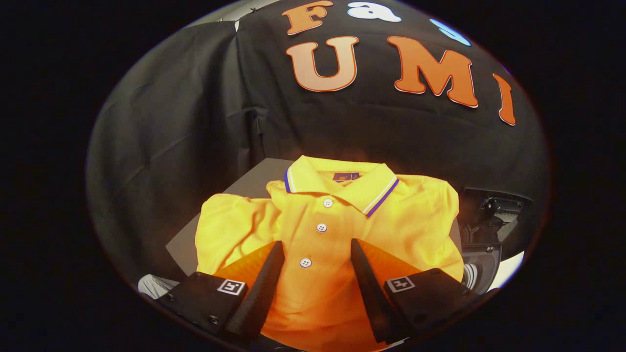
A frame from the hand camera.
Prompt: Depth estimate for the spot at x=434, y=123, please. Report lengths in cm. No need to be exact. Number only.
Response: 52

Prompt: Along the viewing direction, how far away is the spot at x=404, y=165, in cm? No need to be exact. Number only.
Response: 72

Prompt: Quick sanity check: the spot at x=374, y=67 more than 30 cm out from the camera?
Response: yes

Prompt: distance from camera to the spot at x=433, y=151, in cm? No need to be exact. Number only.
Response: 60

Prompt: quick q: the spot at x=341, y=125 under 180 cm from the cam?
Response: yes

